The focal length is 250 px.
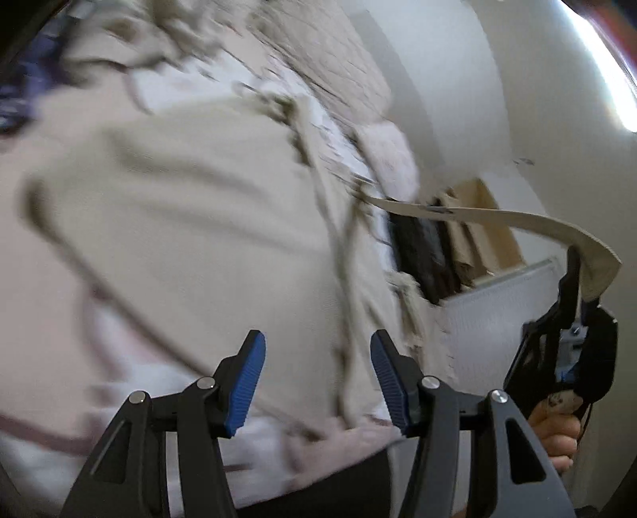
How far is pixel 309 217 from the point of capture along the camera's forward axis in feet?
1.161

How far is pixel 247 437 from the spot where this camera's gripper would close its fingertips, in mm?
102

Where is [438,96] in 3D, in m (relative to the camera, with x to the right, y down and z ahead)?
(0.698, -1.000, 0.984)

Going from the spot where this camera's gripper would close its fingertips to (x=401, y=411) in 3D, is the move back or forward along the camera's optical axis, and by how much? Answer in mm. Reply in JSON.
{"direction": "back", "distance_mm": 64}

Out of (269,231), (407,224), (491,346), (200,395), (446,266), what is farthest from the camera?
(491,346)

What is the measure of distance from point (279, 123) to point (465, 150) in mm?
1542

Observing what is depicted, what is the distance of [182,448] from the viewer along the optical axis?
1.80 inches

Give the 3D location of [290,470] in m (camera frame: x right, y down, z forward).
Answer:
(-0.023, 0.178, 0.167)

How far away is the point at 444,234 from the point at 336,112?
558mm

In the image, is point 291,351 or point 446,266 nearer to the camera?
point 291,351

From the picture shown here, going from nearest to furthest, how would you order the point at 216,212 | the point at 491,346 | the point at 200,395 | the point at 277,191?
the point at 200,395 → the point at 216,212 → the point at 277,191 → the point at 491,346

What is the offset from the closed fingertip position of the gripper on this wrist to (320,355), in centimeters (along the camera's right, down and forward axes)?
(0.6, 5.7, 13.2)

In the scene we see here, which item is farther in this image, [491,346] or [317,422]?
[491,346]

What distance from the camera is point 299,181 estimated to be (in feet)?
1.200

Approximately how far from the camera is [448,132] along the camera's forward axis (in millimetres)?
1192

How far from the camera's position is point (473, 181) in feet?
4.893

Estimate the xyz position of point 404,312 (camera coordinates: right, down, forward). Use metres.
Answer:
(0.223, 0.099, 0.579)

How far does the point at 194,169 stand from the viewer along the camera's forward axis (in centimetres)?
19.3

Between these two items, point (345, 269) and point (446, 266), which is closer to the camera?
point (345, 269)

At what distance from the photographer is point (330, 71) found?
2.075 ft

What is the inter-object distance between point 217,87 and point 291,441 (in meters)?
0.445

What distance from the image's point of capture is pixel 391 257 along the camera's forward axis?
0.716m

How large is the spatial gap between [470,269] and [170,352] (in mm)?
745

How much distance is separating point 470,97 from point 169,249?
1.640 m

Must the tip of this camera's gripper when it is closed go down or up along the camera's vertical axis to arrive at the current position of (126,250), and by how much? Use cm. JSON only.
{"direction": "up", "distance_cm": 4.9}

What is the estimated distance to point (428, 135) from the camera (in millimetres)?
1229

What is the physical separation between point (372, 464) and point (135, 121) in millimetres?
513
